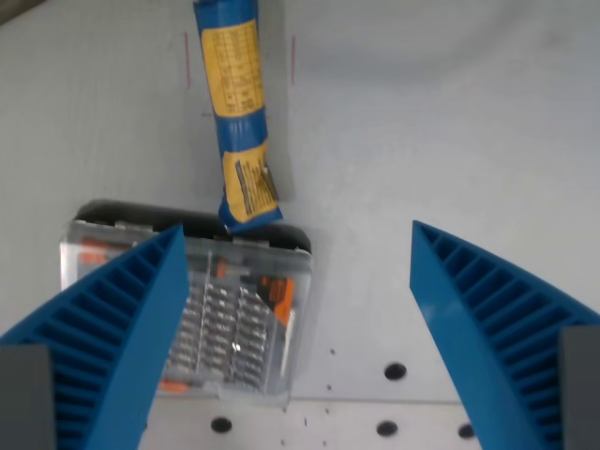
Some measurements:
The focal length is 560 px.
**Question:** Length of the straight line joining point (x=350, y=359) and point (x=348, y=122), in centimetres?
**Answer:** approximately 19.3 centimetres

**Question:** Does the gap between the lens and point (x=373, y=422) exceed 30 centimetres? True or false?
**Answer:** true

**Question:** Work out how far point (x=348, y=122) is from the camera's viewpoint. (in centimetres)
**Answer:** approximately 37.2 centimetres

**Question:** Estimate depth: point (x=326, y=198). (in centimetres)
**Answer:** approximately 39.5 centimetres

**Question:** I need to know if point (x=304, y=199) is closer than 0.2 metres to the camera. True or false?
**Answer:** false

